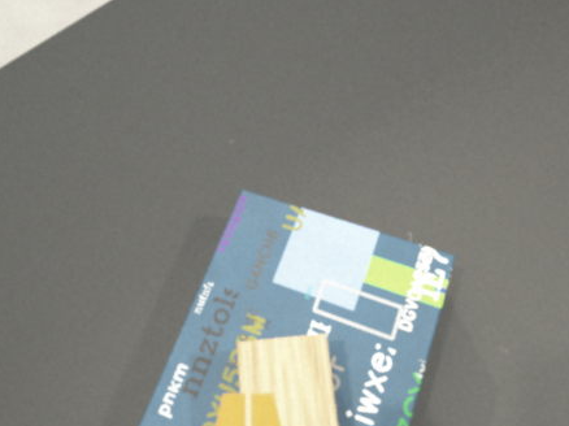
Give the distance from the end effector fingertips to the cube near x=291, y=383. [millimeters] The cube near x=291, y=383 is 134 millimeters away.
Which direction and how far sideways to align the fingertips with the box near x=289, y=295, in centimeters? For the box near x=289, y=295: 2.1 centimeters to the right.
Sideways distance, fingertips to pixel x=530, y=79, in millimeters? Estimate: 188 millimeters to the right.
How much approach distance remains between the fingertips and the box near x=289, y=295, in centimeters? Something like 17.2 centimeters.
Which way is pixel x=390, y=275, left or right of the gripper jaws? From what I can see, right.
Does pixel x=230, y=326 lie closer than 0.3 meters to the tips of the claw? Yes
